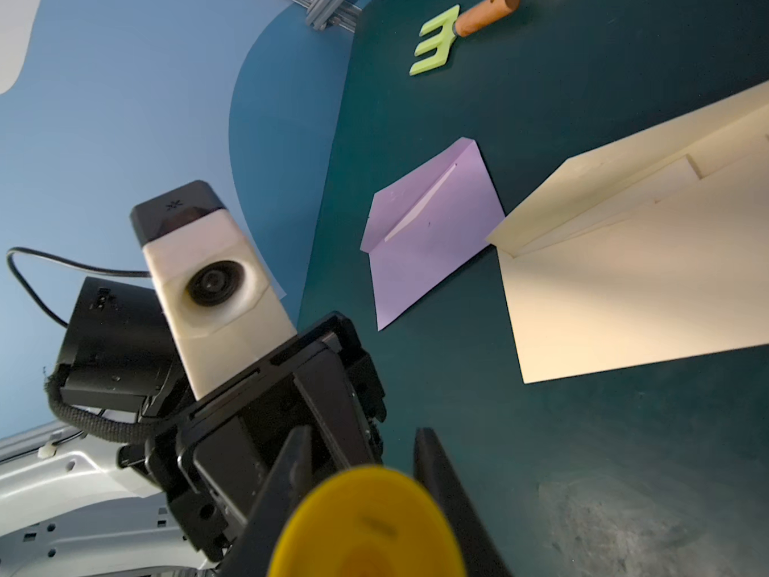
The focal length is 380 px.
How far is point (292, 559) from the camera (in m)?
0.07
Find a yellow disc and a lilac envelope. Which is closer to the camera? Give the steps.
Yellow disc: pixel (399, 548), depth ~ 7.0 cm
Lilac envelope: pixel (433, 219), depth ~ 43.1 cm
Depths: 7.0 < 43.1
Closer to the camera: yellow disc
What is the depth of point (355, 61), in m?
0.72
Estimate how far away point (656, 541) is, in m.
0.21
